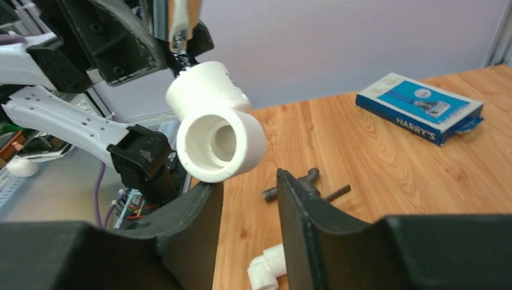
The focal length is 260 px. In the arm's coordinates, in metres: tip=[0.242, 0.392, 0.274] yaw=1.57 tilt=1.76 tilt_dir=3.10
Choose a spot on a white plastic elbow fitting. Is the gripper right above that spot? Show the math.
White plastic elbow fitting: at (221, 138)
Where the gripper would land: (243, 174)
Offset right in the image: about -0.005 m
Offset up in the image: about -0.002 m
Image right, in the arm's axes = (cos(yaw), sin(yaw)) = (cos(1.57), sin(1.57)) = (0.001, 1.000)
Image up, in the arm's axes = (-sin(yaw), cos(yaw)) = (-1.000, 0.001)
Move = offset right * image right + offset up * image up = -0.005 * (0.001, 1.000) + (-0.002) * (-1.000, 0.001) = (0.002, -0.005) m
Goal = tip + move = (0.242, 0.392) + (0.002, -0.005) = (0.244, 0.387) m
Distance to move = sqrt(0.002^2 + (-0.005)^2) = 0.005 m
Lined up (within 0.02 m)? 0.005 < 0.02, so yes
